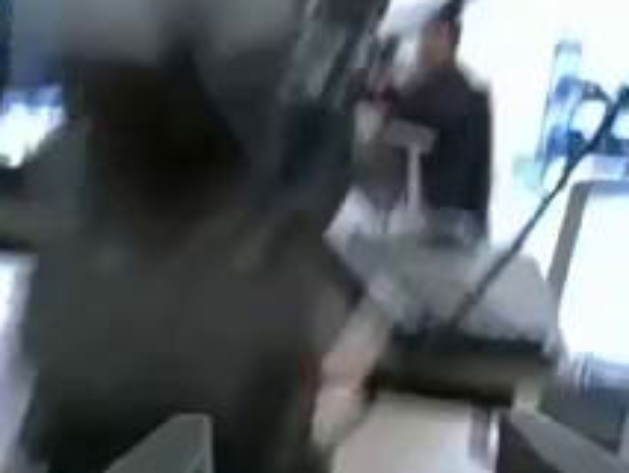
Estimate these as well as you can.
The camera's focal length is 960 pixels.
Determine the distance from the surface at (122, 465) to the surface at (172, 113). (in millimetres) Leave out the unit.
130

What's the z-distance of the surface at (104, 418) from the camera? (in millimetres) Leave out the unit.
195

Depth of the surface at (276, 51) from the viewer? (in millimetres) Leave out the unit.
216

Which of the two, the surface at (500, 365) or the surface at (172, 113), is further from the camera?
surface at (500, 365)

